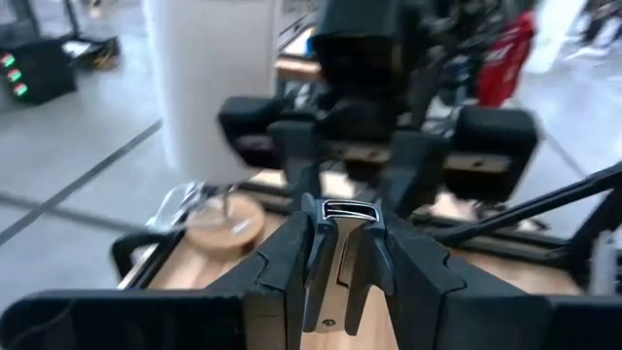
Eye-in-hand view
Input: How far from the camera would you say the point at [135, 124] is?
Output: about 106.5 in
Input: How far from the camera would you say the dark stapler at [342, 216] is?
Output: about 3.6 in
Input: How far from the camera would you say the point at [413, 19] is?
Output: about 6.7 in
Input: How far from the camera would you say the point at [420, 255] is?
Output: about 2.9 in
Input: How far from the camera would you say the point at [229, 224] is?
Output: about 22.6 in
